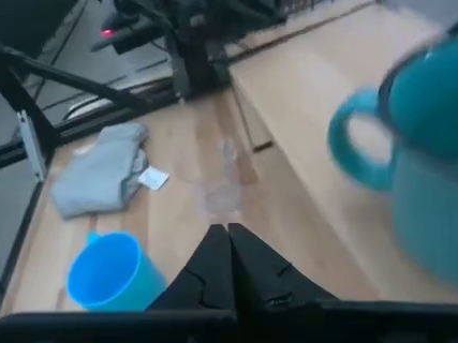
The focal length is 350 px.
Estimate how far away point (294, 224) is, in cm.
41.5
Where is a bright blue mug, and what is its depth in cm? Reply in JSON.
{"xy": [127, 288], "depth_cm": 33.0}
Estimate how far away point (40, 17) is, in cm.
427.3
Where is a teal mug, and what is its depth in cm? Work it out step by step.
Location: (448, 102)
Opposite edges: (428, 46), (428, 270)
Apparent size = 270 − 46 = 224 px
Real size ≈ 11.8 cm
Depth = focal length × real size ÷ apparent size = 350 × 11.8 ÷ 224 = 18.4 cm
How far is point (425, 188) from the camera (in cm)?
15.2
